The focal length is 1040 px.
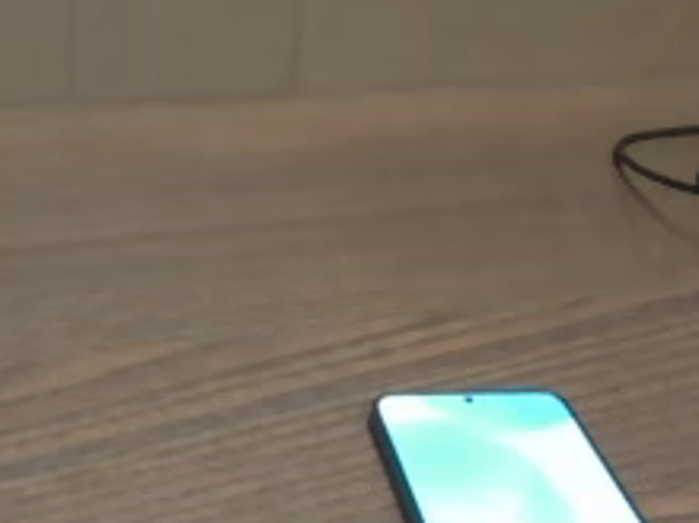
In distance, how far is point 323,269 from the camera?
488mm

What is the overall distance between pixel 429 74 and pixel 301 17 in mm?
105

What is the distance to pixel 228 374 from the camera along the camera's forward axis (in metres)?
0.41

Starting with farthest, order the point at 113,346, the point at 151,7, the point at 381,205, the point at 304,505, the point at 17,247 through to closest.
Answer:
the point at 151,7 → the point at 381,205 → the point at 17,247 → the point at 113,346 → the point at 304,505

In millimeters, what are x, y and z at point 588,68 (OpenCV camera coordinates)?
(162, -135, 764)

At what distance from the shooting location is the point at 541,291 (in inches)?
19.57

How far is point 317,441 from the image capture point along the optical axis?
37.9 centimetres

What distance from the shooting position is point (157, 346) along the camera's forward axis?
0.41 m

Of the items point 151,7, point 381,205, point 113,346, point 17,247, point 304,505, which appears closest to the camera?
point 304,505

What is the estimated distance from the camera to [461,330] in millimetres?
459

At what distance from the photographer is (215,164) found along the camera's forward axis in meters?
0.57

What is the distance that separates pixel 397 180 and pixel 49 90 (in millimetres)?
214

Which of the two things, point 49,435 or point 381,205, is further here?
point 381,205

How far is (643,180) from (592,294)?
14.8cm

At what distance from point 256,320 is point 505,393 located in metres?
0.11

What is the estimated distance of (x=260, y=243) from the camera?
1.632 ft

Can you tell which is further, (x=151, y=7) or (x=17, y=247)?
(x=151, y=7)

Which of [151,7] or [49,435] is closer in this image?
[49,435]

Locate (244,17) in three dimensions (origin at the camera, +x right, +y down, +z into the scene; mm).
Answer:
(-66, -150, 637)

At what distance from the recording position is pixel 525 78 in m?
0.75

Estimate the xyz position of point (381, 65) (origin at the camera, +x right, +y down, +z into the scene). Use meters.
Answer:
(0.018, -0.129, 0.693)

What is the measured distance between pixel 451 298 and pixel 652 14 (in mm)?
375

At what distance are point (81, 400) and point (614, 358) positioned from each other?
0.731ft
